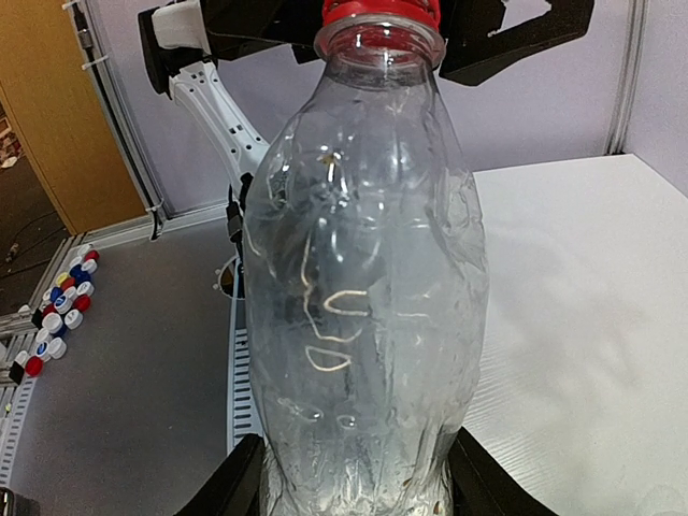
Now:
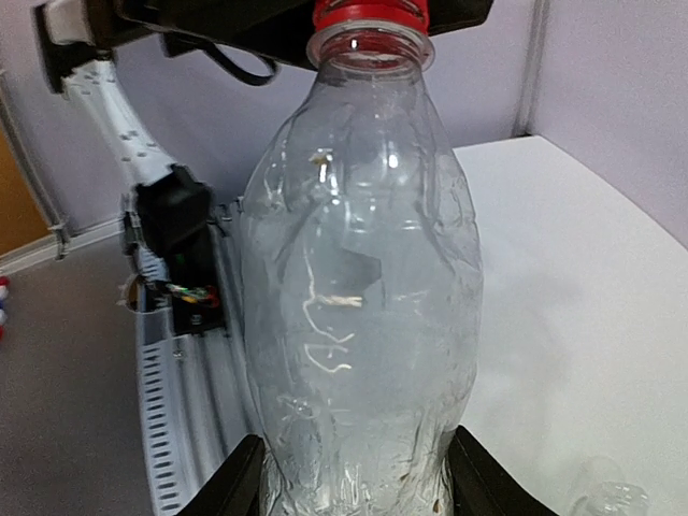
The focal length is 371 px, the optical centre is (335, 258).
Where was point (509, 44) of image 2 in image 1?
[604, 58]
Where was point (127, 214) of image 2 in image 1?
[233, 203]
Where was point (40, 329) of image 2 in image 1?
[129, 303]
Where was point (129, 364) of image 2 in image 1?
[217, 345]
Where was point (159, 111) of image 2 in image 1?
[263, 105]
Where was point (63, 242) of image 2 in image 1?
[159, 223]
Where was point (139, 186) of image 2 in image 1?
[244, 176]
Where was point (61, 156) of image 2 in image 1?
[163, 141]
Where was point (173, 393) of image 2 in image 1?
hidden
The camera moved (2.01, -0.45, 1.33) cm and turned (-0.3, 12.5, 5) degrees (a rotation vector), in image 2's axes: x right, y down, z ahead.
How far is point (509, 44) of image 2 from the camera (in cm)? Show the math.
Same point in image 1: (604, 58)
Lens distortion: too large to triangulate
Depth by eye ≈ 66.3 cm
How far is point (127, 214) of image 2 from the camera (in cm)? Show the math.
Same point in image 1: (233, 203)
Lens distortion: too large to triangulate
Depth by eye ≈ 37.8 cm
